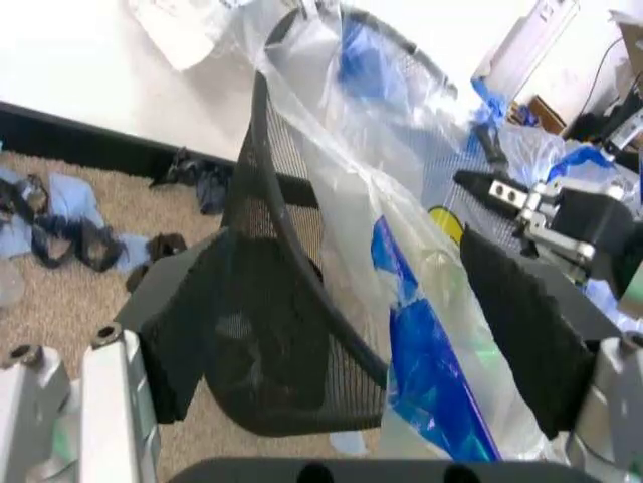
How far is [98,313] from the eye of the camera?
365 mm

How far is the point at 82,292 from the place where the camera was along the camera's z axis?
0.366m

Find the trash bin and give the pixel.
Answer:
(264,333)

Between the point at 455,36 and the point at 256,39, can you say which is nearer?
the point at 256,39

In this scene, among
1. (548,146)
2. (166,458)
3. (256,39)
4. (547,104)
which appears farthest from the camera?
(547,104)

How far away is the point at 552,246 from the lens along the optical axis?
0.231 meters

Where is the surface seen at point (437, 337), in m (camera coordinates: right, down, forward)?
(0.045, 0.027, 0.124)

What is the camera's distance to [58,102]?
400 mm

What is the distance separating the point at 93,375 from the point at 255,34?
37.1 cm

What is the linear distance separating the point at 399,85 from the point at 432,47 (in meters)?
0.390

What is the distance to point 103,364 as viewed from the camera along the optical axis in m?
0.073

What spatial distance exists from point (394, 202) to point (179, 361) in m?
0.089

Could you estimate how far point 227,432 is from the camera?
375mm

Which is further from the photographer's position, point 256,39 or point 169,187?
point 169,187

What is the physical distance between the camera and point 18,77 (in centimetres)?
37.0

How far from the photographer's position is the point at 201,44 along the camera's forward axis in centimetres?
35.1

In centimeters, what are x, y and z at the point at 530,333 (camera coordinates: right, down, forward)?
(6.2, 2.0, 9.5)

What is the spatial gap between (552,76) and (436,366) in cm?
370.5
